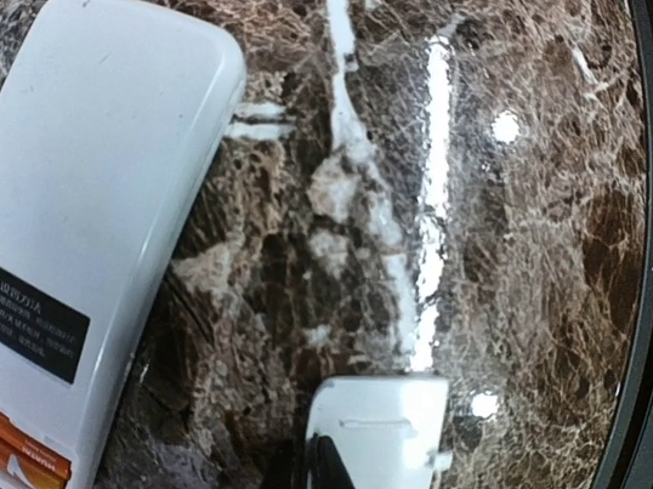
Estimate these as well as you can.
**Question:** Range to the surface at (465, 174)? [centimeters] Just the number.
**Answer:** 9.6

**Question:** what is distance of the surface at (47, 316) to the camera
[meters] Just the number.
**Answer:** 0.073

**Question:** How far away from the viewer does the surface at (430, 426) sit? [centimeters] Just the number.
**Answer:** 9.8

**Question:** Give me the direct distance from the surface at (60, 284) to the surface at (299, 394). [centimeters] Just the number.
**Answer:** 6.0

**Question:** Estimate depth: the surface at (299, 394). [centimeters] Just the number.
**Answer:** 9.6

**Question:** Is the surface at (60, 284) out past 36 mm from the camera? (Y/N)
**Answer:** Y

